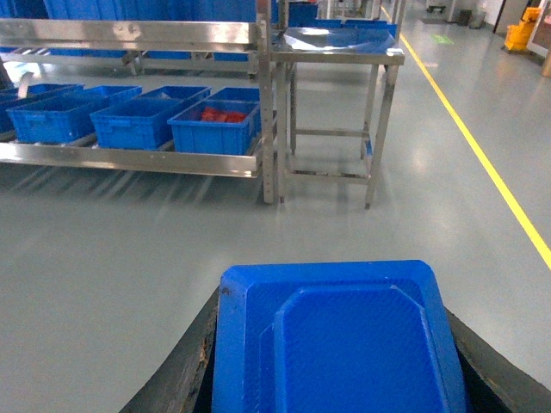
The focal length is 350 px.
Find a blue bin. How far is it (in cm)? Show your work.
Location: (195, 137)
Opposite edges: (169, 124), (256, 129)
Apparent size = √((256 − 169)² + (129 − 124)²) = 87 px
Actual size ≈ 40.1 cm
Depth = focal length × actual size / apparent size = 350 × 40.1 / 87 = 161.3 cm
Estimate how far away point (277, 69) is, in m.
1.475
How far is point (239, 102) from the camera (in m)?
1.902
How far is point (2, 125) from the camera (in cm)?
180.3
